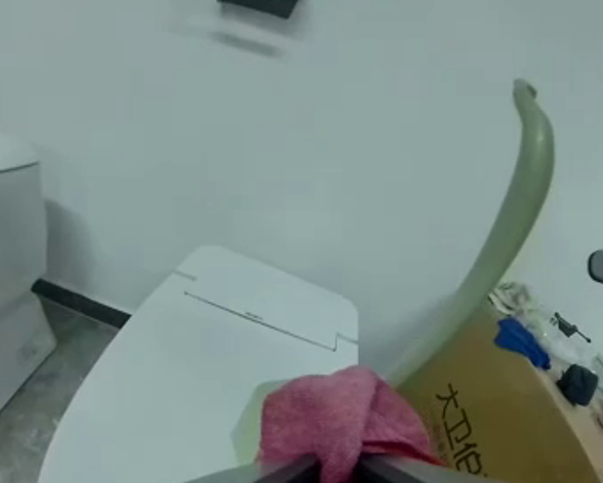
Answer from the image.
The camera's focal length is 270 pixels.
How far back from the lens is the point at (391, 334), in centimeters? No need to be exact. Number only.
78
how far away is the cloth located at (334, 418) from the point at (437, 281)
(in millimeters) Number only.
712
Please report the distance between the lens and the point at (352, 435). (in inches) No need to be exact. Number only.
3
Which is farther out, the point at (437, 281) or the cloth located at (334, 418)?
point at (437, 281)
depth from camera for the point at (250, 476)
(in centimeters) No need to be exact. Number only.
7
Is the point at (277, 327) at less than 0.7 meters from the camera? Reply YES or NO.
YES.
